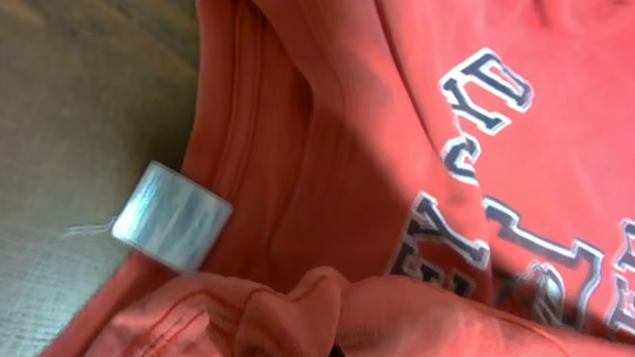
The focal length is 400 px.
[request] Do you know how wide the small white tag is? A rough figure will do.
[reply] 4 cm.
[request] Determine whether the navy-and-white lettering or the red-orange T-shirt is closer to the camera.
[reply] The red-orange T-shirt.
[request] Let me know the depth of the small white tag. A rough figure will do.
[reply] 16 cm.
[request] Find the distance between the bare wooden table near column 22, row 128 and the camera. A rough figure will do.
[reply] 14 cm.
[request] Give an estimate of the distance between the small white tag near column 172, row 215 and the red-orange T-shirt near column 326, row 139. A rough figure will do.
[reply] 7 cm.
